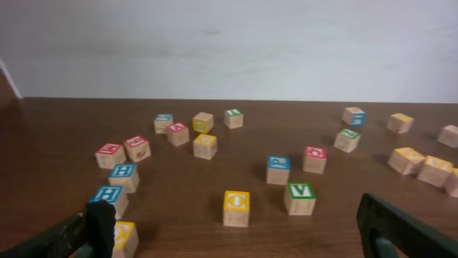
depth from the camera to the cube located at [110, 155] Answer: Depth: 0.37 m.
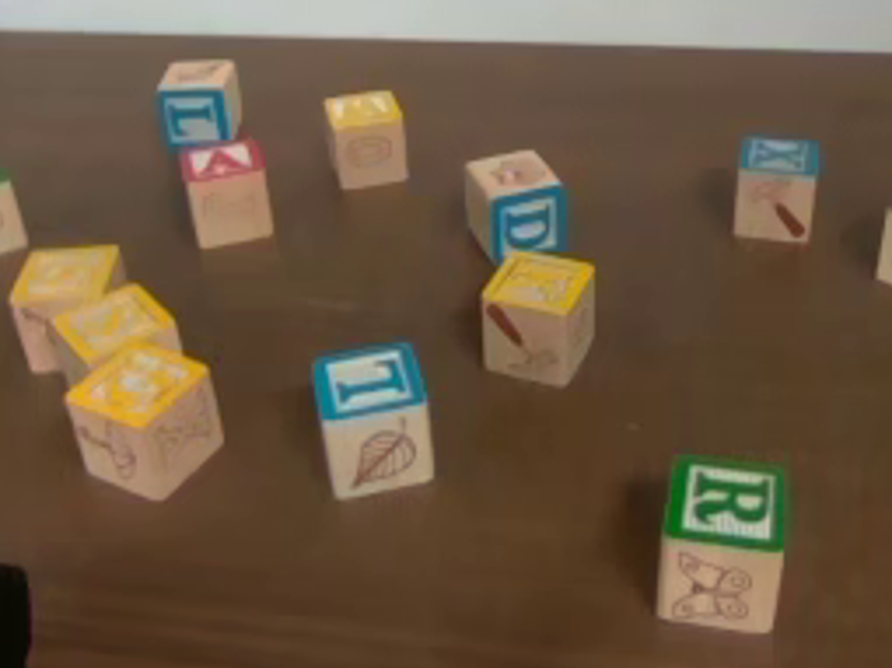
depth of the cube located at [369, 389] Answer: Depth: 0.33 m.
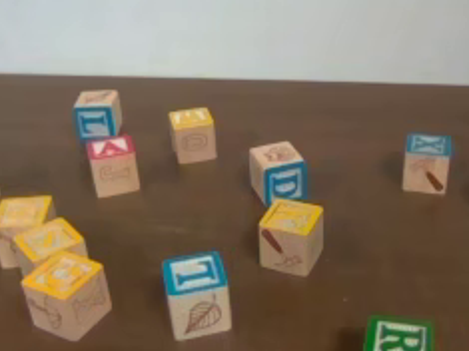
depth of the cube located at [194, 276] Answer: Depth: 0.33 m.
